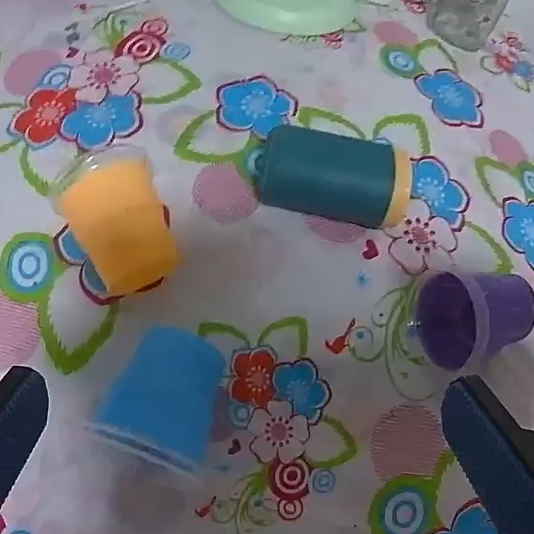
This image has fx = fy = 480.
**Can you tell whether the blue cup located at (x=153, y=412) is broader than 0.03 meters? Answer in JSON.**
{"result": true}

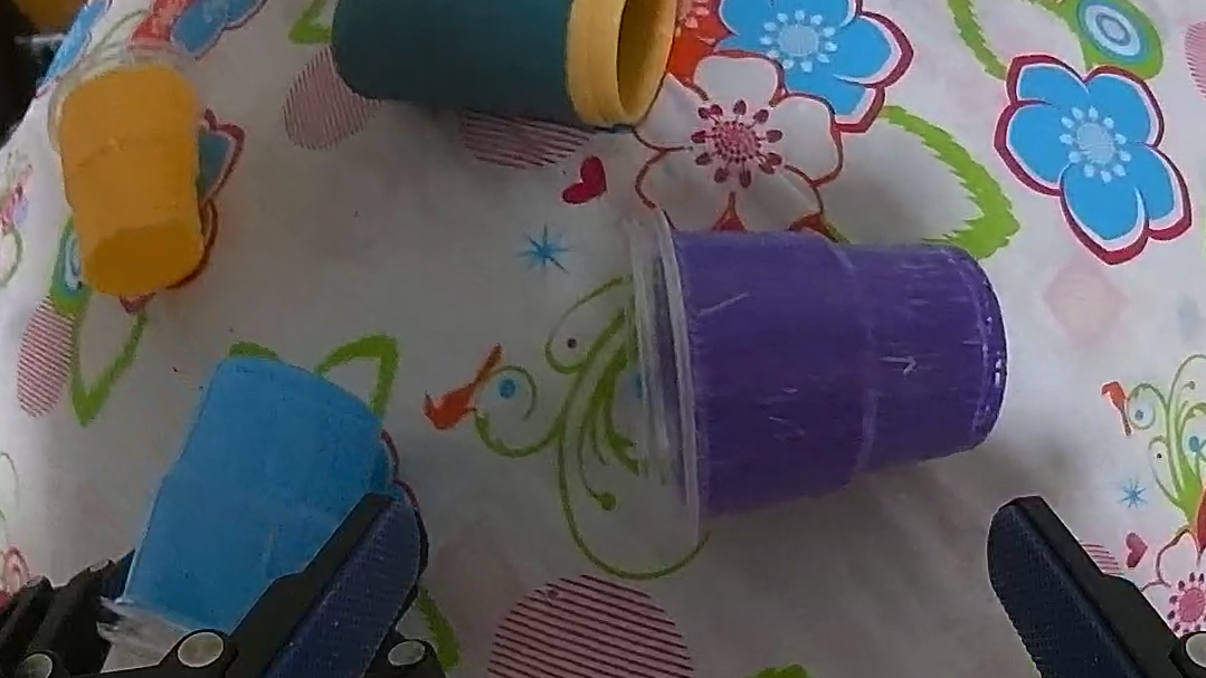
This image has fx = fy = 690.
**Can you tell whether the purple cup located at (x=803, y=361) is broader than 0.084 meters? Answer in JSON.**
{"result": false}

